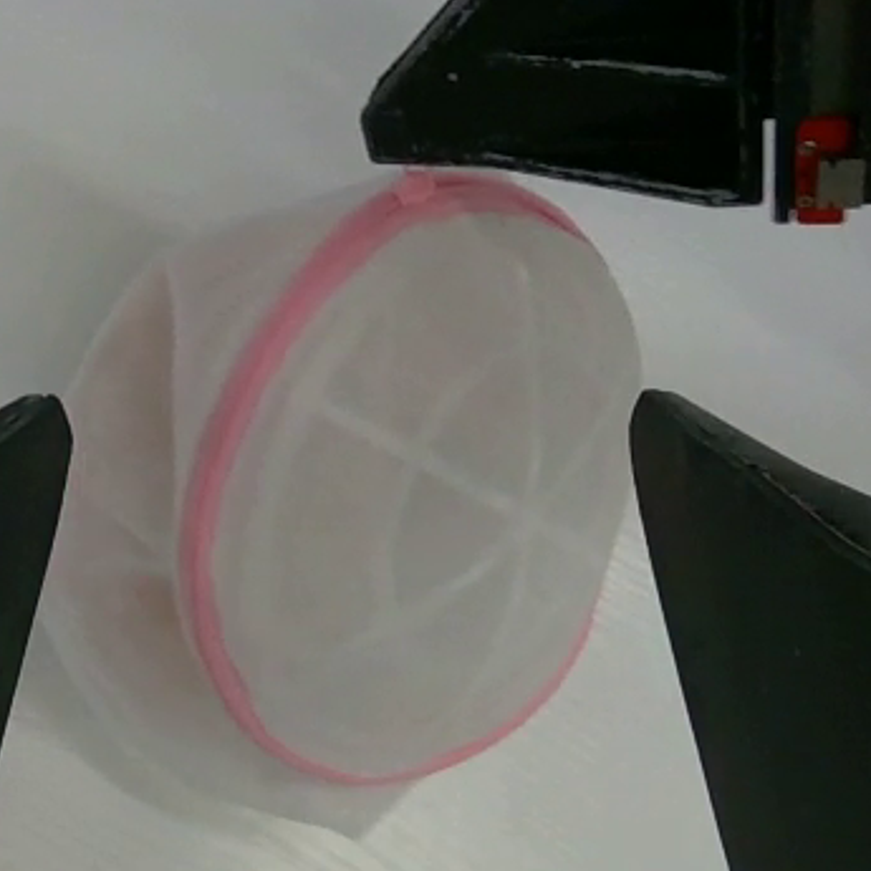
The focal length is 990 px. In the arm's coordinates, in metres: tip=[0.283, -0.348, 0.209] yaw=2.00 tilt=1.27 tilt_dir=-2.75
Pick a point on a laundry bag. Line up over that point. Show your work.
Laundry bag: at (352, 407)
Going straight down, the gripper lands at: (308, 511)
Gap right in the image ≈ 0.008 m
Gap up in the image ≈ 0.022 m
Image right, in the arm's axes = (cos(yaw), sin(yaw)) = (cos(2.00), sin(2.00)) = (-0.416, 0.909)
Image up, in the arm's axes = (-sin(yaw), cos(yaw)) = (-0.909, -0.416)
Move = gap right × image right + gap up × image up = 0.008 × (-0.416, 0.909) + 0.022 × (-0.909, -0.416) = (-0.023, -0.002) m
Goal = tip + move = (0.283, -0.348) + (-0.023, -0.002) = (0.260, -0.350) m
Distance to move = √((-0.023)² + (-0.002)²) = 0.023 m
Lined up before the move (within 0.02 m)? 0.023 ≥ 0.02, so no
